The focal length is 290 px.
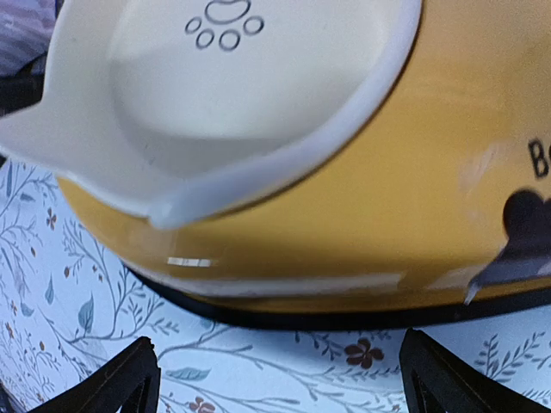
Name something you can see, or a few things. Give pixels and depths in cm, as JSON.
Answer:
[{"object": "tablecloth", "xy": [52, 258], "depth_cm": 15.3}]

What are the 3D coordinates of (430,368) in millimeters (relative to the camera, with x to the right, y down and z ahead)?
(48, 52, 74)

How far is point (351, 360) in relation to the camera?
10.1 cm

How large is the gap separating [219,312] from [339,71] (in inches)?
4.00

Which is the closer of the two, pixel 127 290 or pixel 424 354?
pixel 424 354

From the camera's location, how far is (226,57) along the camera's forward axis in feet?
0.28

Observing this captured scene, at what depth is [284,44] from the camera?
8.2 cm

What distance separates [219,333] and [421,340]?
0.266 feet

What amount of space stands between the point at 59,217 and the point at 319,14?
17.7 centimetres

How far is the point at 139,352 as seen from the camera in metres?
0.08

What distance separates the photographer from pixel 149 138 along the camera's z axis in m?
0.09

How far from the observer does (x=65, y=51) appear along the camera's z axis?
91 mm

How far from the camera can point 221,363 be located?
0.12 m

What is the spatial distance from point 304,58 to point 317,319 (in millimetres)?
90

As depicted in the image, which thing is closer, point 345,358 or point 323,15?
point 323,15

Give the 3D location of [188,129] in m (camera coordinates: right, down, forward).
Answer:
(-0.029, -0.024, 0.091)

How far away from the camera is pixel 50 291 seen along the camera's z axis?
6.16 inches

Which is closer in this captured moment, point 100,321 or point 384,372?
point 384,372
